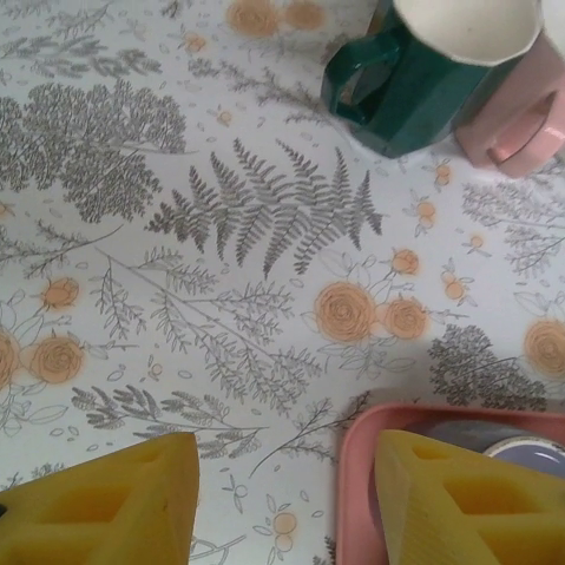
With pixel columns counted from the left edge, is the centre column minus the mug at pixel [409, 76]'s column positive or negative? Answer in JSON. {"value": "negative"}
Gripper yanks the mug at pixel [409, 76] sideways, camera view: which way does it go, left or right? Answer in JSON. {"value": "left"}
